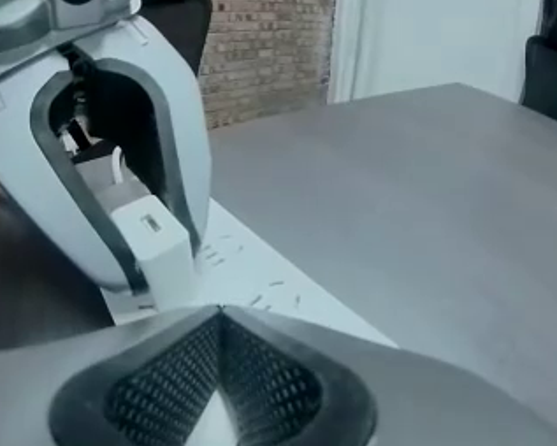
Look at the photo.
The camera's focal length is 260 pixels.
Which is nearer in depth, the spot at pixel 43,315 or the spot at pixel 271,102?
the spot at pixel 43,315
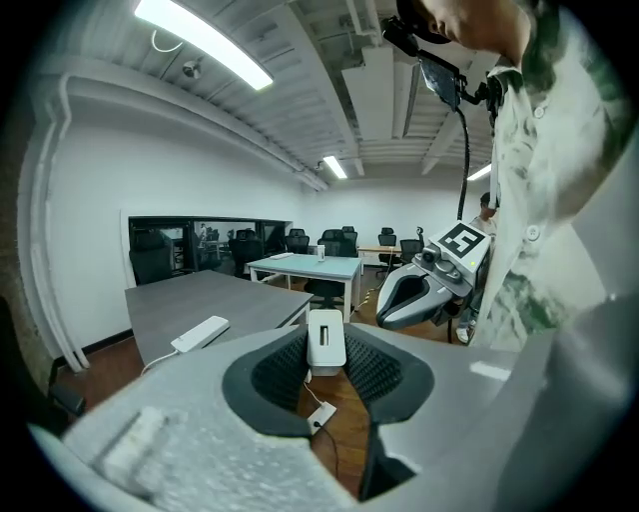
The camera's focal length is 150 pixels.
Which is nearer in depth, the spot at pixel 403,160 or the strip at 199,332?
the strip at 199,332
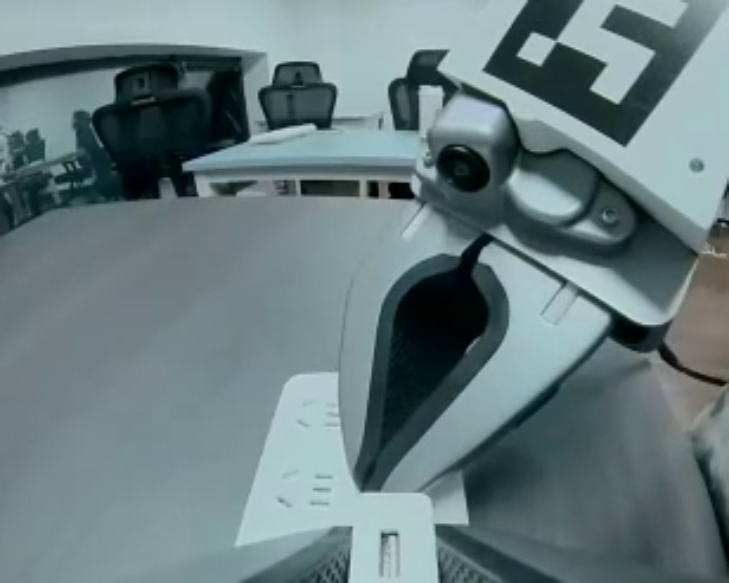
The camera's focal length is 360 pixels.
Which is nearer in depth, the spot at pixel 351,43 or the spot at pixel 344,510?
the spot at pixel 344,510
